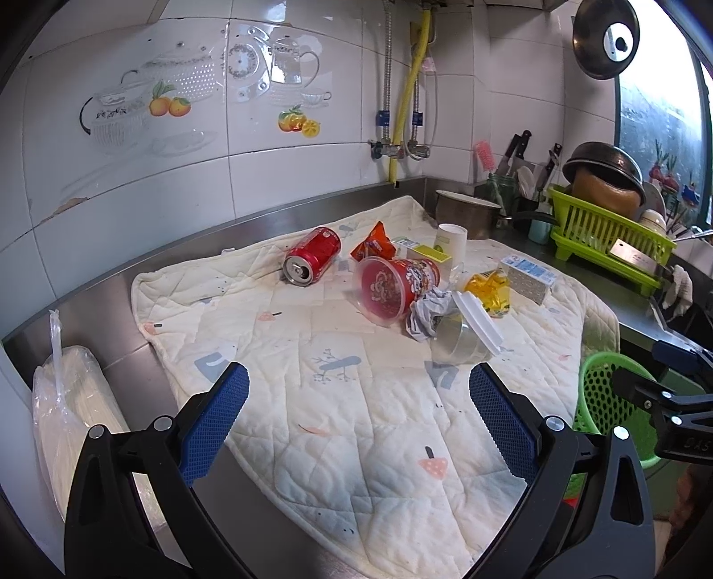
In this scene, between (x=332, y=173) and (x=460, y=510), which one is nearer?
(x=460, y=510)

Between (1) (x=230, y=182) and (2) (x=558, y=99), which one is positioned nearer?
(1) (x=230, y=182)

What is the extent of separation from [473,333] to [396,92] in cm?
63.7

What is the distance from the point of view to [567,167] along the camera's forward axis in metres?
0.545

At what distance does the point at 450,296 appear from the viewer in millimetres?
317

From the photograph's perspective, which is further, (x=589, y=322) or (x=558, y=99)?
(x=558, y=99)

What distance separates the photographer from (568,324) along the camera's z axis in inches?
13.83

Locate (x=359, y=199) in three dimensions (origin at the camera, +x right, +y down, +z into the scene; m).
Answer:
(0.001, -0.201, 0.604)

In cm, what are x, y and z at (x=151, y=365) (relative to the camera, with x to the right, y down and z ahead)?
(-27.3, 10.3, 27.6)

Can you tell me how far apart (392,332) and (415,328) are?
33 mm

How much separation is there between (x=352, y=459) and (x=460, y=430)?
10.5 centimetres

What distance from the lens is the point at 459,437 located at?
0.217 metres

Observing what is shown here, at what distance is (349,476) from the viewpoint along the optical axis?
7.36 inches

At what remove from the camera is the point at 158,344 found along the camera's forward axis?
0.286 m

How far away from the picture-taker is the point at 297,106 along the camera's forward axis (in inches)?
16.17

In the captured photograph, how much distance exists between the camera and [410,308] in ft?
1.103

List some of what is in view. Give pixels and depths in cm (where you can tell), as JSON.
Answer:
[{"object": "red noodle cup", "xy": [395, 285], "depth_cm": 34.9}, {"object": "knife holder", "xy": [513, 187], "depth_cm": 72.6}, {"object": "white lid", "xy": [479, 324], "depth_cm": 27.3}, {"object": "red can", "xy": [312, 256], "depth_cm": 41.8}, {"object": "plastic-wrapped white pack", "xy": [71, 414]}, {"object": "quilted cloth", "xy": [357, 401], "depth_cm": 25.7}]

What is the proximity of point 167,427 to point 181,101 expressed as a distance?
0.407 metres
